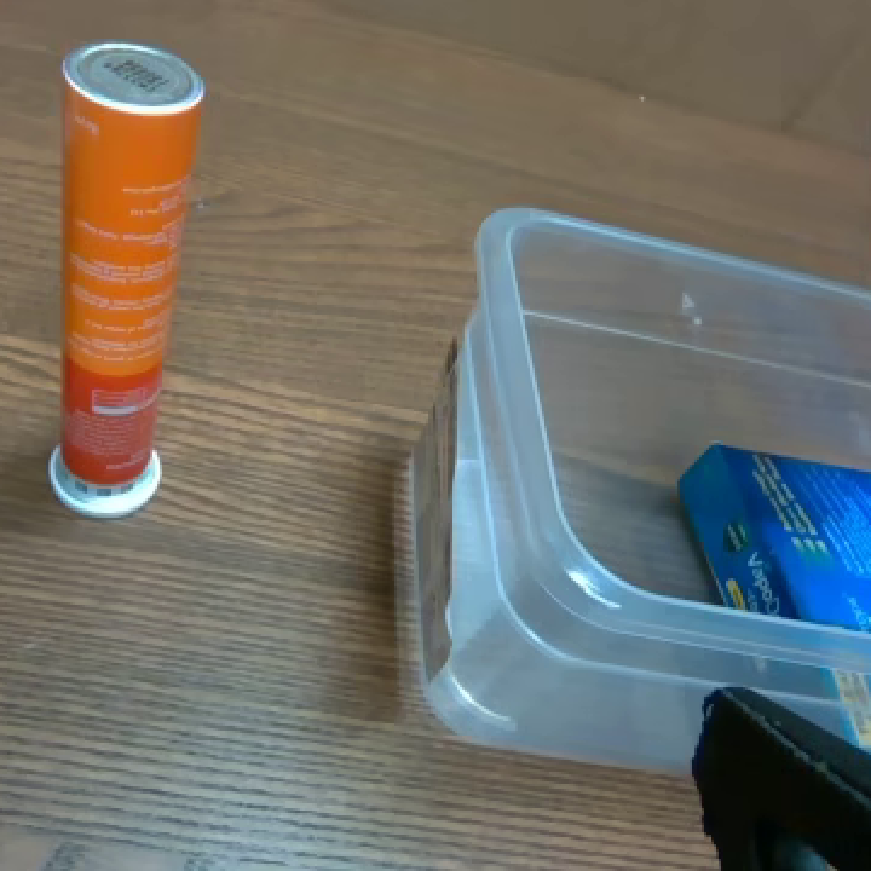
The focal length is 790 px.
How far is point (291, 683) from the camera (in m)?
0.225
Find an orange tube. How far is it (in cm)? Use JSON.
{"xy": [131, 88], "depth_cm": 15.0}
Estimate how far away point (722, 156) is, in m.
0.537
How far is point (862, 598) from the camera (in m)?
0.248
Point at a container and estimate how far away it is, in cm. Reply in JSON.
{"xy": [652, 349], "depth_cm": 25.8}
